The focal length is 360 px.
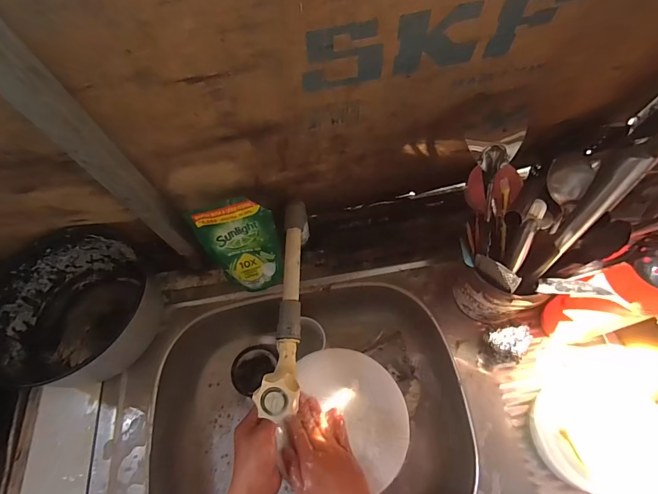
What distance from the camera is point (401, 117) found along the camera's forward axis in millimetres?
475

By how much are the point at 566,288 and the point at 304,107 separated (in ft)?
1.244

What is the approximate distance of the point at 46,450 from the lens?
1.703 feet

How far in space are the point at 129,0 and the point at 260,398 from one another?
1.241 feet

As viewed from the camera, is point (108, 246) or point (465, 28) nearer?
point (465, 28)

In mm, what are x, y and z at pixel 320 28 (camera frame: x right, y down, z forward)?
(-8, -204, 336)

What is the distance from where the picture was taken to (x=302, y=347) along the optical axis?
59.9cm

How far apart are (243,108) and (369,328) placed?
1.538 feet

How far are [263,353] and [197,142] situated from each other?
14.09 inches

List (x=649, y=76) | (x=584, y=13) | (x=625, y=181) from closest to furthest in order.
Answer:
1. (x=625, y=181)
2. (x=584, y=13)
3. (x=649, y=76)

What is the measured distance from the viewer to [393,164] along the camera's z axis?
57.4 cm

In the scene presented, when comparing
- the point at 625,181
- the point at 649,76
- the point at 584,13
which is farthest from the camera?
the point at 649,76

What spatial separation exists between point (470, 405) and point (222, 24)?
567 mm

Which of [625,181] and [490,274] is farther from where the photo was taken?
[490,274]

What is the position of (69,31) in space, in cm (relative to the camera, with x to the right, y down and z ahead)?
(-21.5, -17.9, 29.8)

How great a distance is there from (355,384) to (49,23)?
53.1 cm

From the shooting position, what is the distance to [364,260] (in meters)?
0.643

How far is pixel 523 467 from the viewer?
49.2 cm

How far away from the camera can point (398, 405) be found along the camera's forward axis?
519 millimetres

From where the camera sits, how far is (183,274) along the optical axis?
0.640 m

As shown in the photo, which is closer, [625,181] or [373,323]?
[625,181]

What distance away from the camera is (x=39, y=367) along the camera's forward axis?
0.555m

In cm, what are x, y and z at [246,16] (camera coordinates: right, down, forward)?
(-7.1, -19.9, 31.1)
